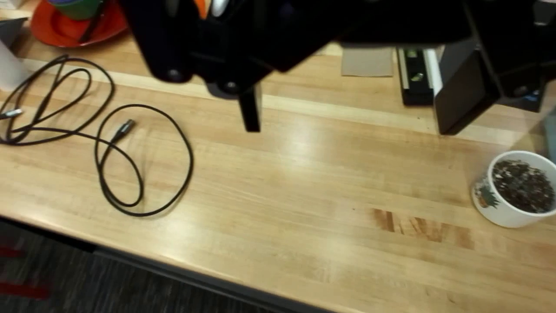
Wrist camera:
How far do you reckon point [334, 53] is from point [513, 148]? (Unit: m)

My estimate is 0.266 m.

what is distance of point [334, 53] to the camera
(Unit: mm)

Maybe 483 mm.

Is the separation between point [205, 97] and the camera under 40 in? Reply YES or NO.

YES.

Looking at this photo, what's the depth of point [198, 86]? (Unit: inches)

Roughly 18.5 in from the viewpoint.

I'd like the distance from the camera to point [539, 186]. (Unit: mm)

320 mm.

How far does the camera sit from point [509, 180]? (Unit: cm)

Depth: 32.9 cm.

